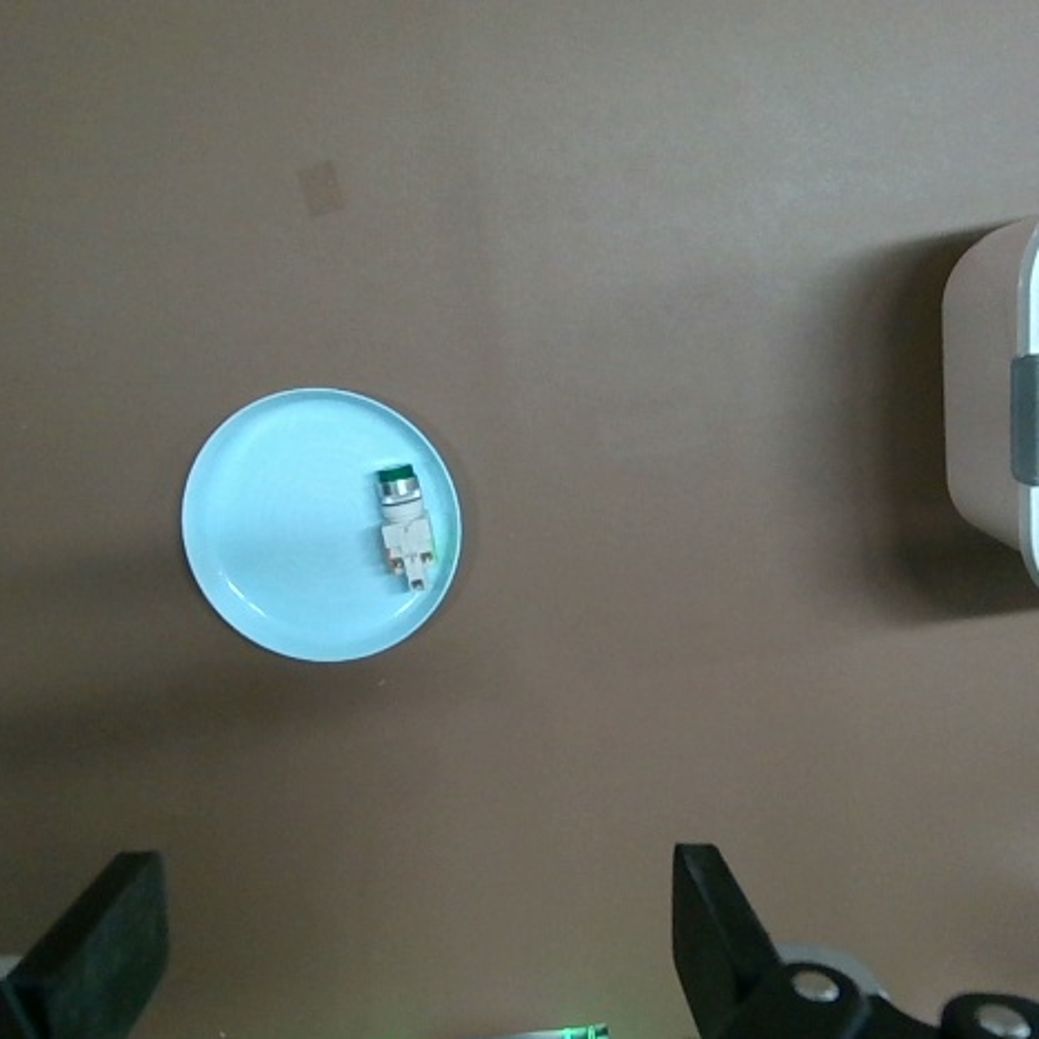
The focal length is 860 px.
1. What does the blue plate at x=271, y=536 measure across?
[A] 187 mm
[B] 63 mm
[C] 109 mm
[A] 187 mm
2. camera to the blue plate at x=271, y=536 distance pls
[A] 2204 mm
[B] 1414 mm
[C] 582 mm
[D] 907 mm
[C] 582 mm
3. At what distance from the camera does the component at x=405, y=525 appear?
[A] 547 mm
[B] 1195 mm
[A] 547 mm
